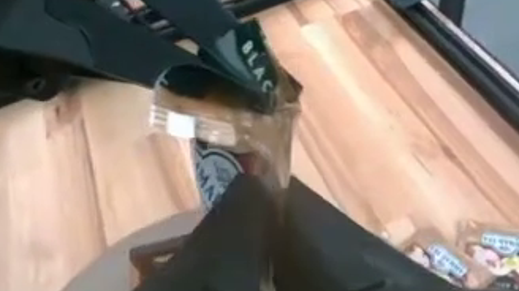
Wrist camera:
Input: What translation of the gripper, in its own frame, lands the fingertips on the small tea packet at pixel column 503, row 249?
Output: Right 211 millimeters, down 185 millimeters, forward 235 millimeters.
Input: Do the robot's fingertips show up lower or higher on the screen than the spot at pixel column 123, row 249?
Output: Higher.
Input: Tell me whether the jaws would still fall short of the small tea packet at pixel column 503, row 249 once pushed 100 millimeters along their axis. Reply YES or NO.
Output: YES.
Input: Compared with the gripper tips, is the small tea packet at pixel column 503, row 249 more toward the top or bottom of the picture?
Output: Bottom.
